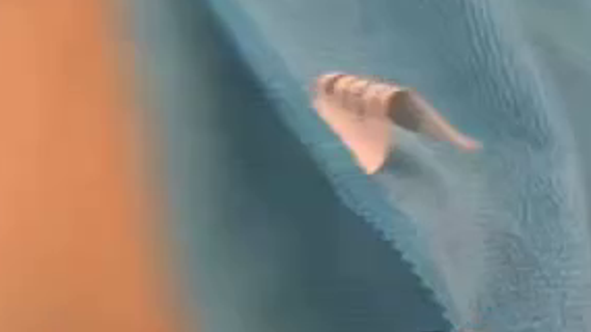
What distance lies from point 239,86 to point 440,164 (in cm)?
5.4

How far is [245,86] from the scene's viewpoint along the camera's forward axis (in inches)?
6.96

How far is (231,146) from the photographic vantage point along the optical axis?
17.3 cm

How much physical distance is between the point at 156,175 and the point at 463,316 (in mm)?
82

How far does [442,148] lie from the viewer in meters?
0.167

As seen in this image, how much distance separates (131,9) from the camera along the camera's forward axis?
0.185 meters

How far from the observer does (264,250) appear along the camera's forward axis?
16.6cm

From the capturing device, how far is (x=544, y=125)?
0.169 metres

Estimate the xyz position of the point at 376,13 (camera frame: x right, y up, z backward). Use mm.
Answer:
(22, 39, -180)

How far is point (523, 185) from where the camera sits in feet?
0.541

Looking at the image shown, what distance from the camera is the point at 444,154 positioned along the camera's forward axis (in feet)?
0.547

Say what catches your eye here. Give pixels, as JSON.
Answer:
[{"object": "small white tag", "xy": [370, 108]}]

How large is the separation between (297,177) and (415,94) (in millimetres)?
37

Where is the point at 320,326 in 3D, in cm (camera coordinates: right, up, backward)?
(0.6, -3.9, -16.0)

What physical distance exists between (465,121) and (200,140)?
0.219 feet
